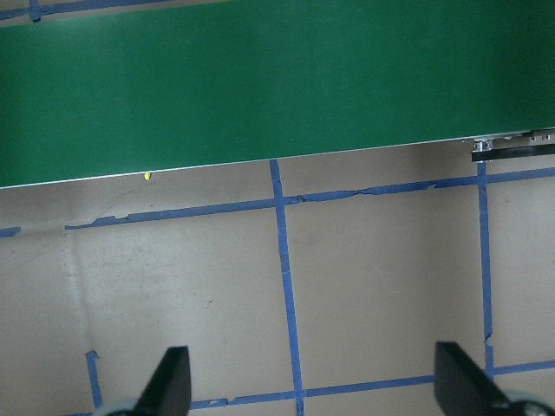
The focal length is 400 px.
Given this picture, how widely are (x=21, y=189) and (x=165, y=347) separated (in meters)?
0.249

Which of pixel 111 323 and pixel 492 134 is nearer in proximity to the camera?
pixel 492 134

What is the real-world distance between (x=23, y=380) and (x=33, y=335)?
59mm

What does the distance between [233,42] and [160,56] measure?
70 millimetres

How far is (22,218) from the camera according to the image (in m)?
0.463

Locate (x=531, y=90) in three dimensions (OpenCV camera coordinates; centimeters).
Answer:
(24.3, -11.4, 38.8)

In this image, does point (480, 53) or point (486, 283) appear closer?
point (480, 53)

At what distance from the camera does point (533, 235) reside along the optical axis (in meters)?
0.479

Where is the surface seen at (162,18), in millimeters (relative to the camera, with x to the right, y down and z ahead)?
(-111, -177, 375)

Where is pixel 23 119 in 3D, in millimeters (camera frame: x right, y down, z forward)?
(-247, -85, 384)

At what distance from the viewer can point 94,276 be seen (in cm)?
47.4

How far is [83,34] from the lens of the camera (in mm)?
376

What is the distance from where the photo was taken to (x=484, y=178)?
0.469 meters

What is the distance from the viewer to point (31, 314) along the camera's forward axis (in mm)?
478

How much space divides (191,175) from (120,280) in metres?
0.151

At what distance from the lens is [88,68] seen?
0.380m

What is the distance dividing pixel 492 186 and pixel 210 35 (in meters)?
0.357

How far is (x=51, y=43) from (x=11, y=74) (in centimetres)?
4.9

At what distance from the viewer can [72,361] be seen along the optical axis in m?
0.486

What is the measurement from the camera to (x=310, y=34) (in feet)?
1.245
